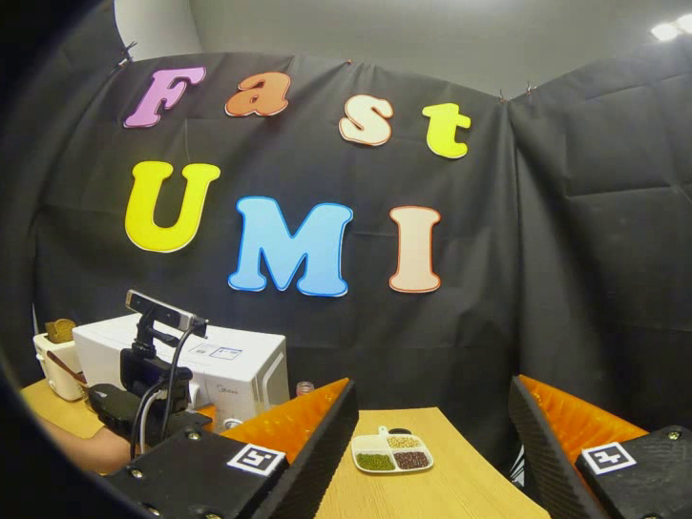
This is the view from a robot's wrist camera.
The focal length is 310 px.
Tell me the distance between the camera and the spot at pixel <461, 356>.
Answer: 88.2 centimeters
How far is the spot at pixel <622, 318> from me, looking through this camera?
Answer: 45.0 centimeters
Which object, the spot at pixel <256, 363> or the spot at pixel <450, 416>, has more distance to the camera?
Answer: the spot at pixel <450, 416>
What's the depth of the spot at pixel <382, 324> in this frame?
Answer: 90.2 centimeters
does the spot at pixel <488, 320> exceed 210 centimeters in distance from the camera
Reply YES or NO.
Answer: NO
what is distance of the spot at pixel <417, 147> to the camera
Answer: 98.5 centimeters
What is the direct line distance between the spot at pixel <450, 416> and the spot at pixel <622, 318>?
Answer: 66.8 centimeters
